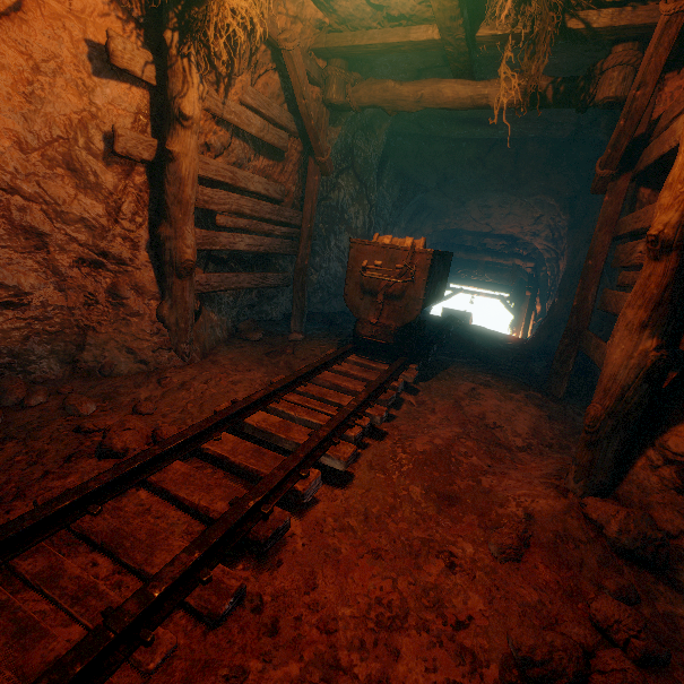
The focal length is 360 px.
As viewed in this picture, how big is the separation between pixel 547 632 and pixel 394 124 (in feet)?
31.7

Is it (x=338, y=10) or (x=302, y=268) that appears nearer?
(x=338, y=10)

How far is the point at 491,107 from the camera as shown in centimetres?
478

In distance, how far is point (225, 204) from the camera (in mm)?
4603

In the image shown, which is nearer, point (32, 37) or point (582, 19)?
point (32, 37)

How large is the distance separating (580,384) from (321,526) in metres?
5.15

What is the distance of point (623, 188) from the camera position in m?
4.16

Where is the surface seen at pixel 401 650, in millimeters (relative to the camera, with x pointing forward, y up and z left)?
(1528, -1306, -254)

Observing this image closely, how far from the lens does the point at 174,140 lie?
3.49 metres

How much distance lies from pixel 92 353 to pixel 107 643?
10.5 ft

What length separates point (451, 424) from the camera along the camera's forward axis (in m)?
3.75

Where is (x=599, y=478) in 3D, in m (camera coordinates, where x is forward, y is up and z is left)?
(2.43, -0.93, -1.75)

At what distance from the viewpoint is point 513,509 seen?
2.42 metres

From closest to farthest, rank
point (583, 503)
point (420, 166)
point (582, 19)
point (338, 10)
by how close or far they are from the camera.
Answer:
1. point (583, 503)
2. point (582, 19)
3. point (338, 10)
4. point (420, 166)

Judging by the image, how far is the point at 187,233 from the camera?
376 centimetres

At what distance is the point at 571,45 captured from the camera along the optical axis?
462 centimetres

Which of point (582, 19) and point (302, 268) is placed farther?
point (302, 268)

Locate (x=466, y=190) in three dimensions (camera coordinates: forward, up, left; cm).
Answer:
(1064, 448, -369)

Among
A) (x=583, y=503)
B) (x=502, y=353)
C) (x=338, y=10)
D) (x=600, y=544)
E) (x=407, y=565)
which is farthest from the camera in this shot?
(x=502, y=353)

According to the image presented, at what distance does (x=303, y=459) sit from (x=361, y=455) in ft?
2.62

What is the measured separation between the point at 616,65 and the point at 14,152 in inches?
234

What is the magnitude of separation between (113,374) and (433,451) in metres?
3.29

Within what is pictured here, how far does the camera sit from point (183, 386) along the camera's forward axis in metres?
3.65
